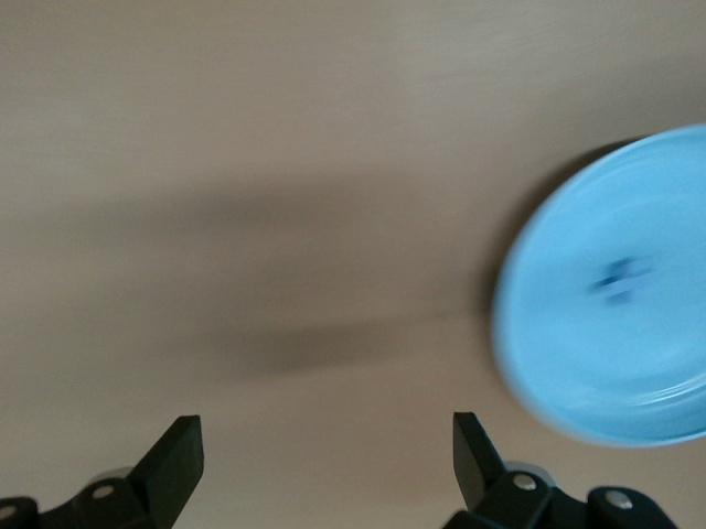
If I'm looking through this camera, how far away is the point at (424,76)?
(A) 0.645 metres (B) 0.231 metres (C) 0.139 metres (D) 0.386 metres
(B) 0.231 metres
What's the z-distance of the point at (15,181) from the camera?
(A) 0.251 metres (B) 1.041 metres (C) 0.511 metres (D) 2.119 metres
(A) 0.251 metres
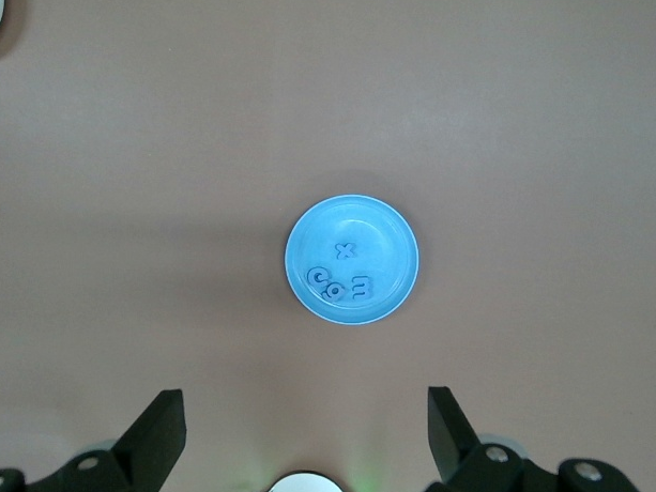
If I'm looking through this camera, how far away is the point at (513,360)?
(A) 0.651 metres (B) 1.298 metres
(A) 0.651 metres
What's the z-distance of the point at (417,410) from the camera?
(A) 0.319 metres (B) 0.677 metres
(B) 0.677 metres
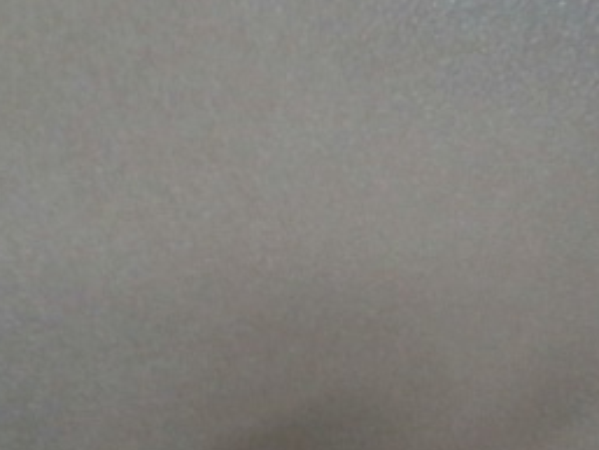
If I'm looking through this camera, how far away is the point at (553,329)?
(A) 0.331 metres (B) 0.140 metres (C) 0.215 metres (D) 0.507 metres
(B) 0.140 metres
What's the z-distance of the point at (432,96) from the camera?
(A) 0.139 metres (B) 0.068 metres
(A) 0.139 metres
